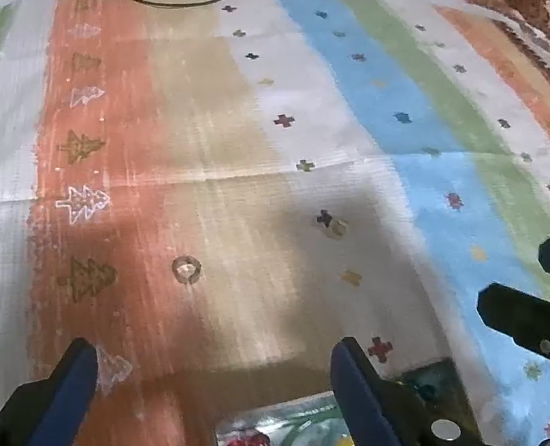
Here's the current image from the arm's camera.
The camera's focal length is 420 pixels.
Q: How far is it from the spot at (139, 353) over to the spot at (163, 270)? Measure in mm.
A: 63 millimetres.
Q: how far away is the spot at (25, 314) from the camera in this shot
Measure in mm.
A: 235 millimetres.
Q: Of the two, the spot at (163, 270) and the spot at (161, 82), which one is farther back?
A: The spot at (161, 82).
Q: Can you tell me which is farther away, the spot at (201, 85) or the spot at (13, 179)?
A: The spot at (201, 85).
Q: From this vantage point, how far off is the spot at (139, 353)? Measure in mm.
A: 240 millimetres.
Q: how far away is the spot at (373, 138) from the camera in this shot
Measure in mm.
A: 407 millimetres.
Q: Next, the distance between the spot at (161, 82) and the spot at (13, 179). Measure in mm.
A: 180 millimetres.
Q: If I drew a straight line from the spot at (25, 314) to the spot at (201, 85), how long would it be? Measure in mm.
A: 280 millimetres.
